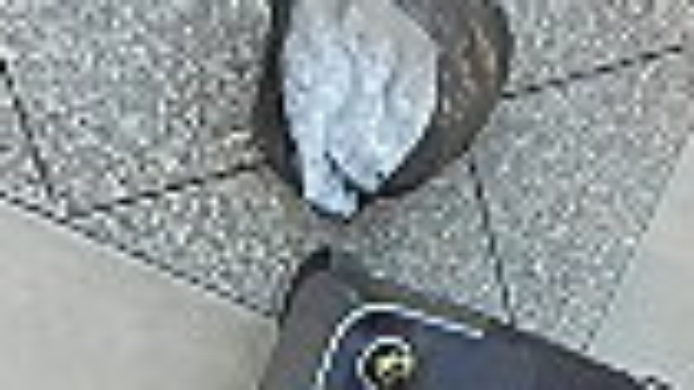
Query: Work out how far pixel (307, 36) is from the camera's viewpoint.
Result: 62.1 cm
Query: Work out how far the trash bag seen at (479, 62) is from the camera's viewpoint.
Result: 68.3 cm
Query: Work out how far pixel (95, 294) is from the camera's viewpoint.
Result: 79.3 cm
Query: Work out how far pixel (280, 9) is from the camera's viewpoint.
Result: 67.7 cm
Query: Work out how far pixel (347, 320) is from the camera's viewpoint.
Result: 54.4 cm
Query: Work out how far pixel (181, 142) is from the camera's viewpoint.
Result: 80.5 cm
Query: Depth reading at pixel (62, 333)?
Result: 78.6 cm
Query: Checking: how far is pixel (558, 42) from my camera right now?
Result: 94.2 cm
